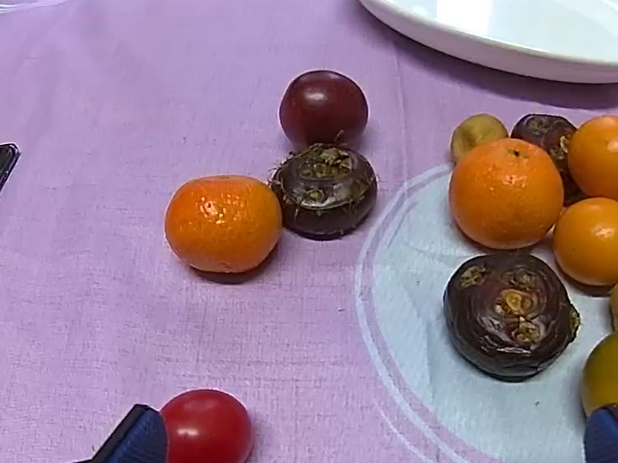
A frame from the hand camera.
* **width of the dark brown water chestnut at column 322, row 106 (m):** 0.039
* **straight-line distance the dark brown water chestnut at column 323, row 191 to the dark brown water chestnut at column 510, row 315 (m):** 0.085
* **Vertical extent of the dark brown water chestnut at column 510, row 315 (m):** 0.022
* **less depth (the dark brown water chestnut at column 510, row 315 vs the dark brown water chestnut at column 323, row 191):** dark brown water chestnut at column 510, row 315
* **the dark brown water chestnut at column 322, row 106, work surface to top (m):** 0.033
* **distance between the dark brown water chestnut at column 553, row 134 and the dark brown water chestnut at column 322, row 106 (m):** 0.104
